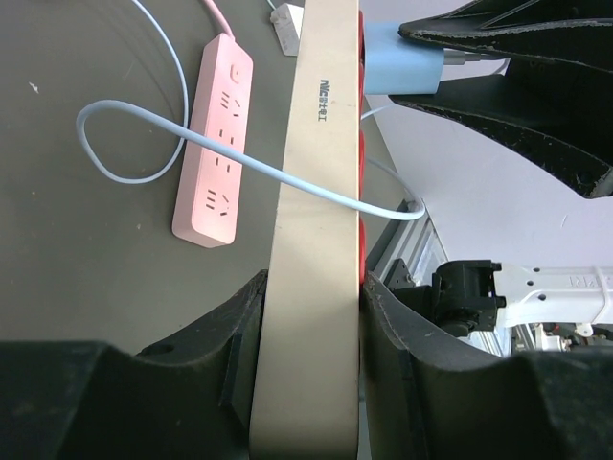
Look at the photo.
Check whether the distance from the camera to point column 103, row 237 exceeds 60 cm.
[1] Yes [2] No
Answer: [2]
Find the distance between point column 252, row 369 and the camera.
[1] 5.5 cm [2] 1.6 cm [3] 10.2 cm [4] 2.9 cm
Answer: [3]
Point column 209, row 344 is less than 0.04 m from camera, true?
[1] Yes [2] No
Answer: [2]
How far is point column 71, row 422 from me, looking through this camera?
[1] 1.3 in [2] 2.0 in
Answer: [1]
